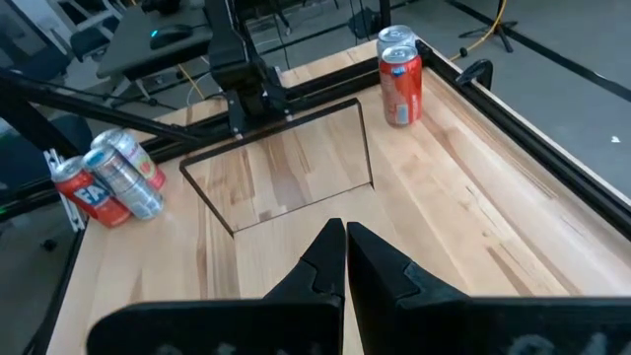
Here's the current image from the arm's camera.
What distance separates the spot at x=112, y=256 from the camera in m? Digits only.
0.51
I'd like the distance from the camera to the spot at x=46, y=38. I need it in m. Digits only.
2.44
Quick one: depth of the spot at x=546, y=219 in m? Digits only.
0.39
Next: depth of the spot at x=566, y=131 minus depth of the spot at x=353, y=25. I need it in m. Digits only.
-1.19
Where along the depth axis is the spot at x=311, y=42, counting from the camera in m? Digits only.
2.77
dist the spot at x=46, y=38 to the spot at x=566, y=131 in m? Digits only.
3.54
